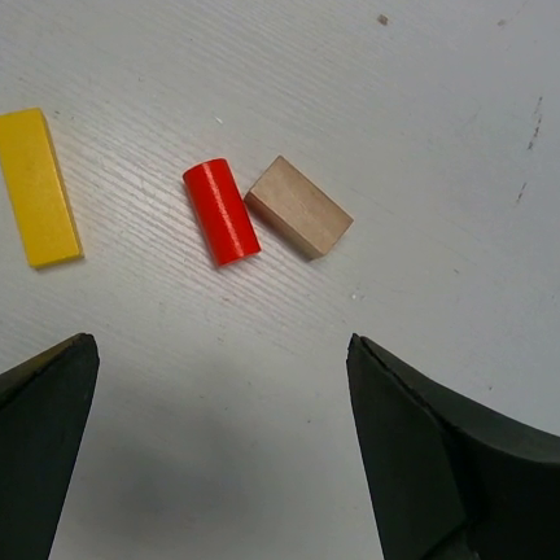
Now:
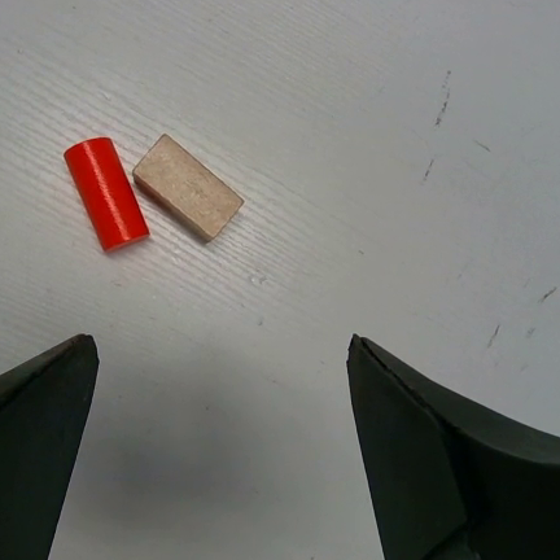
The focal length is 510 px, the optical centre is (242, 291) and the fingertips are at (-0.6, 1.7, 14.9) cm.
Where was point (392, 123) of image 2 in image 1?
[486, 147]
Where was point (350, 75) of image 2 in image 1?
[446, 102]
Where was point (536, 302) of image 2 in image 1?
out of view
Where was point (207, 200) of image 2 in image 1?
[319, 219]
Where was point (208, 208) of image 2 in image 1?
[319, 226]
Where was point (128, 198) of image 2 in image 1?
[242, 217]
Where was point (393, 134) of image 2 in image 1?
[487, 157]
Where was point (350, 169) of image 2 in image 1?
[446, 191]
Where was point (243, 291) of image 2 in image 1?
[344, 307]
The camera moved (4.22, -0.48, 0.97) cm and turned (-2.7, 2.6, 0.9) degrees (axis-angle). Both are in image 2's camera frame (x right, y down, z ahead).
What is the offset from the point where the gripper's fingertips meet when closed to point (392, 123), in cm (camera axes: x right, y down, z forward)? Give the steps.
Match in image 1: (486, 147)
Lens distortion: small
With the camera's turn undone = (486, 147) rotated by (2.7, -2.6, -0.9) degrees = (459, 120)
Disparity in x = 459 - 392 = 67 px
Pixels from centre = 459 - 242 = 217 px
Depth = (focal length * move right - pixels from centre * move ahead) / disparity = (510 * 4.22 - 217 * 0.97) / 67 = (2152.2 - 210.49) / 67 = 1941.71 / 67 = 29.0 cm
Right of the camera = (x - centre x) * depth / focal length = (392 - 242) * 29.0 / 510 = 8.5 cm
Down from the camera = (y - centre y) * depth / focal length = (123 - 291) * 29.0 / 510 = -9.6 cm
Offset = (right, down, depth) - fingertips = (8.5, -9.6, 29.0) - (-0.6, 1.7, 14.9) = (9.1, -11.3, 14.1) cm
Between the fingers? no
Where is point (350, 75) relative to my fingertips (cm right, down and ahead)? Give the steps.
Match in image 1: (446, 102)
Lens distortion: small
With the camera's turn undone = (446, 102) rotated by (2.7, -2.6, -0.9) degrees = (420, 75)
Disparity in x = 420 - 350 = 70 px
Pixels from centre = 420 - 242 = 178 px
Depth = (focal length * move right - pixels from centre * move ahead) / disparity = (510 * 4.22 - 178 * 0.97) / 70 = (2152.2 - 172.66) / 70 = 1979.54 / 70 = 28.3 cm
Right of the camera = (x - centre x) * depth / focal length = (350 - 242) * 28.3 / 510 = 6.0 cm
Down from the camera = (y - centre y) * depth / focal length = (75 - 291) * 28.3 / 510 = -12.0 cm
Offset = (right, down, depth) - fingertips = (6.0, -12.0, 28.3) - (-0.6, 1.7, 14.9) = (6.6, -13.7, 13.4) cm
Between the fingers? no
